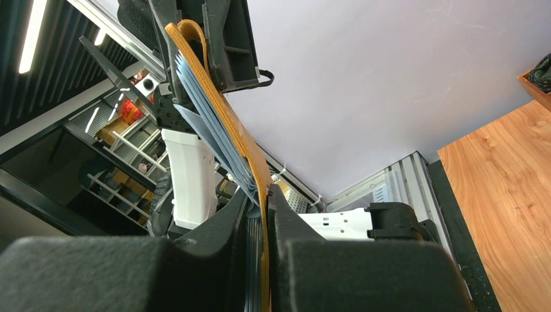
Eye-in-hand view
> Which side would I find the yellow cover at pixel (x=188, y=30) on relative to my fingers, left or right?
Hmm, left.
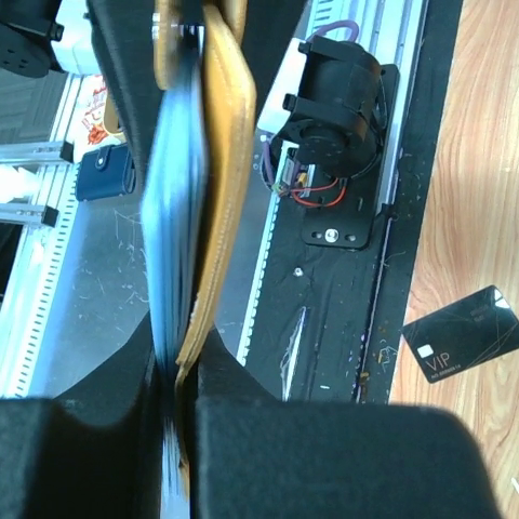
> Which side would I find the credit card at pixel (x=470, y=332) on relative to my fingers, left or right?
Hmm, right.
